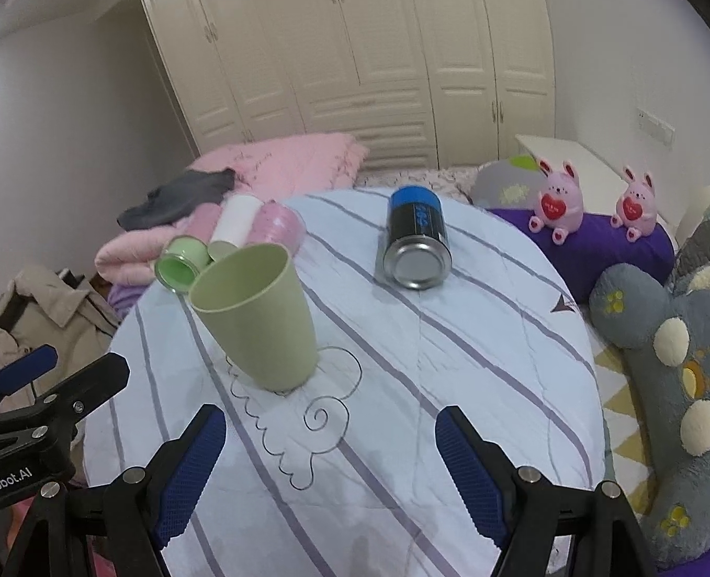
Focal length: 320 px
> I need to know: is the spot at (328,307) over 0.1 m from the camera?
Yep.
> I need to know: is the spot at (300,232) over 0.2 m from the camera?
Yep.
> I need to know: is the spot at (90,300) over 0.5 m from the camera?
Yep.
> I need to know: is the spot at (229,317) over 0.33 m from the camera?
Nope.
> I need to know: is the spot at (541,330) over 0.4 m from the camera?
Nope.
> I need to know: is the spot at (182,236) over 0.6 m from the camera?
Nope.
